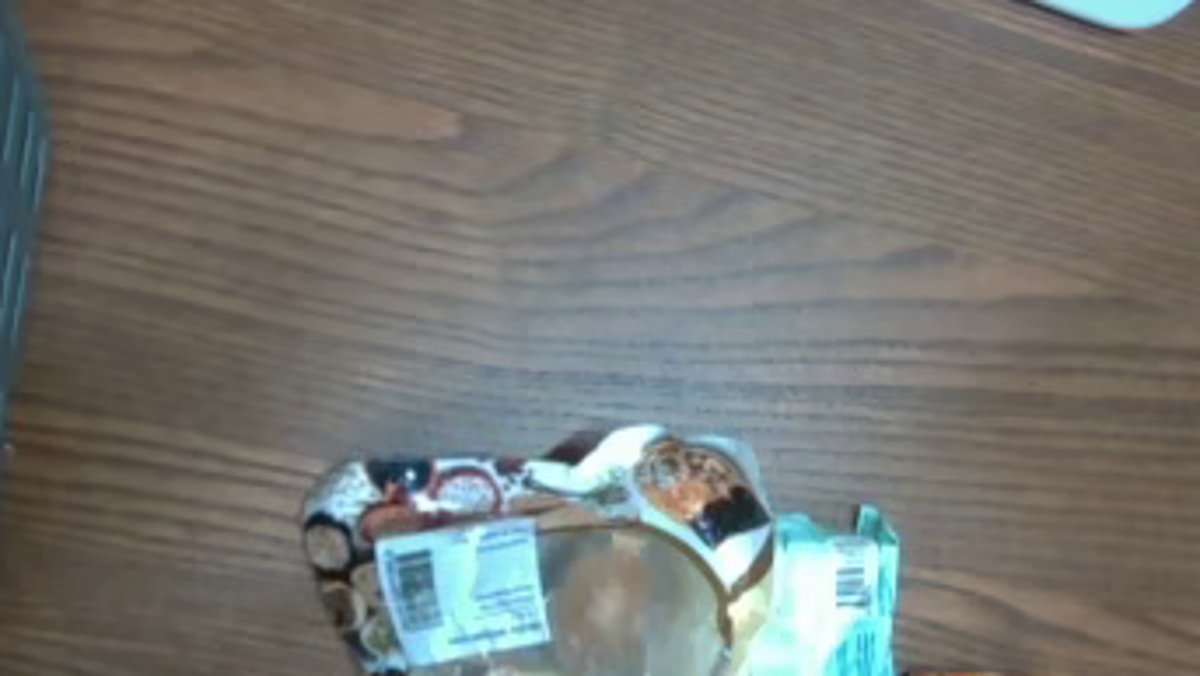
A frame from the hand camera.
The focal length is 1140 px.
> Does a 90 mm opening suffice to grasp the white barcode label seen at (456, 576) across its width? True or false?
true
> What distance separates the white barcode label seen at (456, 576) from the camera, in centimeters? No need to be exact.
34 cm from the camera.
